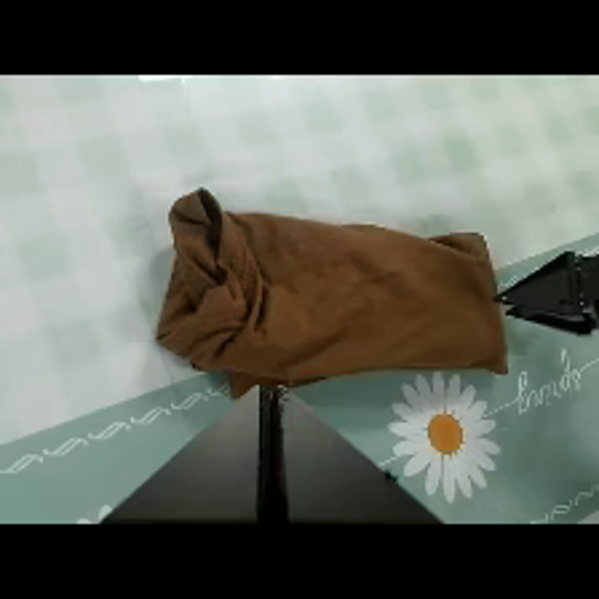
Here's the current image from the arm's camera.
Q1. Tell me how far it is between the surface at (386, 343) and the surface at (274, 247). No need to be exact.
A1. around 0.14 m

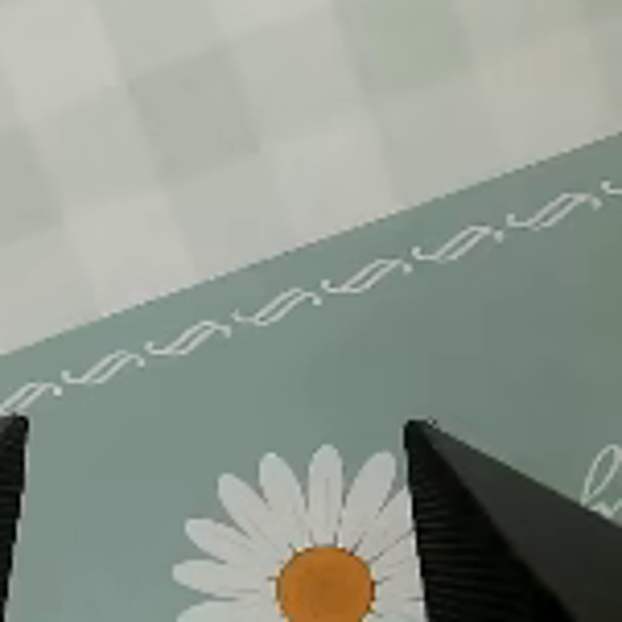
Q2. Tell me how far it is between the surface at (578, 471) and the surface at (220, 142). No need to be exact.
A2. around 0.18 m

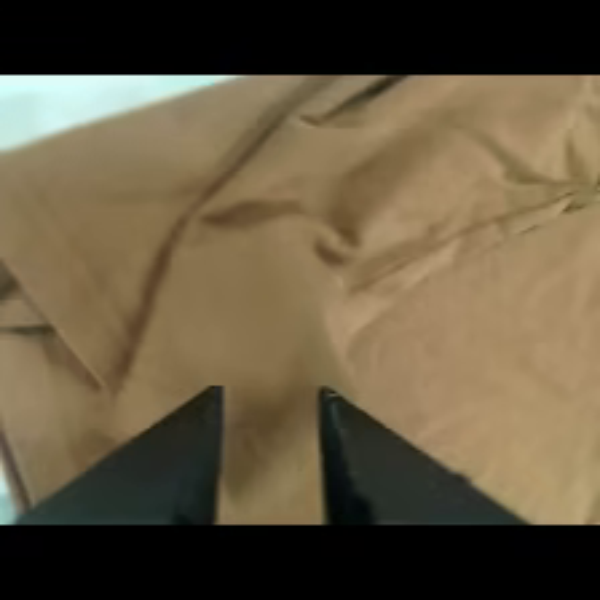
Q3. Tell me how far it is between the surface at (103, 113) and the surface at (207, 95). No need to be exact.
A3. around 0.04 m

